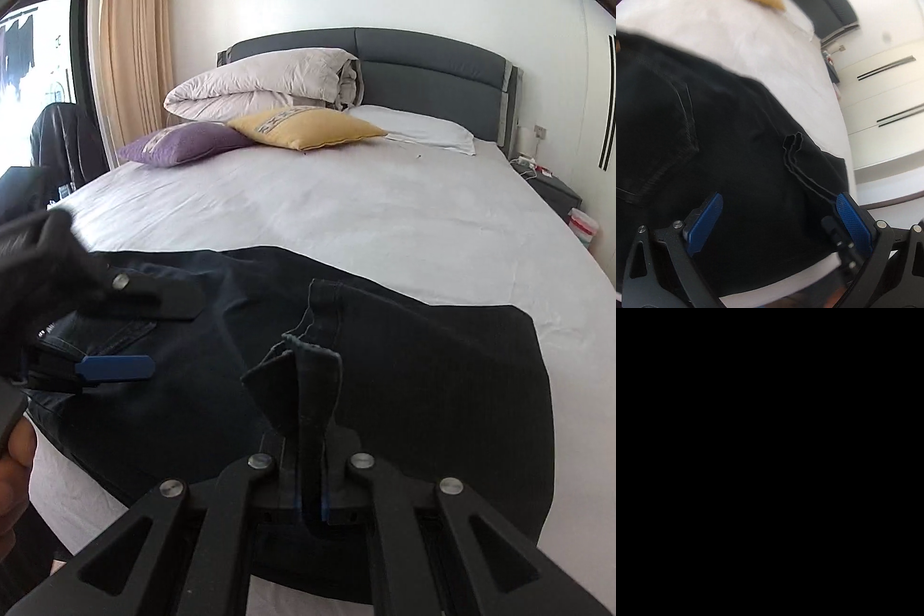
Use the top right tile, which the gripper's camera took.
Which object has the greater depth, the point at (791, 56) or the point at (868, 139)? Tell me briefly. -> the point at (868, 139)
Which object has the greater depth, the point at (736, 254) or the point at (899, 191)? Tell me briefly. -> the point at (899, 191)
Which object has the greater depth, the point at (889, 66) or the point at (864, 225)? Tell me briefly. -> the point at (889, 66)
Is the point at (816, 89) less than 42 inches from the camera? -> Yes.
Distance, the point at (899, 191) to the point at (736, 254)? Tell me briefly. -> Roughly 77.9 inches.
